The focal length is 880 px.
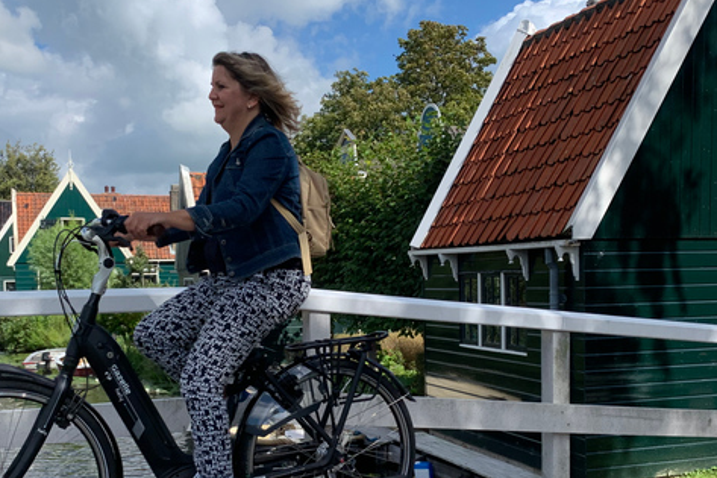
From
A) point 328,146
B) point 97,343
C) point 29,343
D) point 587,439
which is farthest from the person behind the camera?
point 328,146

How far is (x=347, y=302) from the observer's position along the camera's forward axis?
350cm

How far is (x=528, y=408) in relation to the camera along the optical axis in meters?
3.98

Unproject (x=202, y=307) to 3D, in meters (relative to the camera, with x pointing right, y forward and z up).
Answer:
(-0.54, 3.02, -0.24)

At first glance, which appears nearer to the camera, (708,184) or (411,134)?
(708,184)

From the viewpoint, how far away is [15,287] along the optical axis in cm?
4207

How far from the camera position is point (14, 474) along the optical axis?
2601mm

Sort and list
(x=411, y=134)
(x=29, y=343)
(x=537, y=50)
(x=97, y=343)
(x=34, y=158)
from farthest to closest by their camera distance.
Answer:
(x=34, y=158), (x=29, y=343), (x=411, y=134), (x=537, y=50), (x=97, y=343)

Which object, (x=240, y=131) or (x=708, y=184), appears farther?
(x=708, y=184)

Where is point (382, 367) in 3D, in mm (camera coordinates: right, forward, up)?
(89, 3222, -476)

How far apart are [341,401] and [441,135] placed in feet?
42.3

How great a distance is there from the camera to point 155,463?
2.87 m

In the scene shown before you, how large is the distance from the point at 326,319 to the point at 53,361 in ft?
3.68

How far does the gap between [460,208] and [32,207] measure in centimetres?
3682

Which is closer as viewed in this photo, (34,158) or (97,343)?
(97,343)

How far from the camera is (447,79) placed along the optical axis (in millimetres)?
36290

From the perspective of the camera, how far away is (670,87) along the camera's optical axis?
1066cm

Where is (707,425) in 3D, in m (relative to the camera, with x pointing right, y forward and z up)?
(1.82, 4.56, -0.97)

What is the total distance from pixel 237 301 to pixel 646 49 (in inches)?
354

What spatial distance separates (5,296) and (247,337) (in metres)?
0.88

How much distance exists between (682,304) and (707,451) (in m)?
1.94

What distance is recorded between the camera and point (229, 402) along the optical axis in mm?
2980

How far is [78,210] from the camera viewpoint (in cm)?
4341
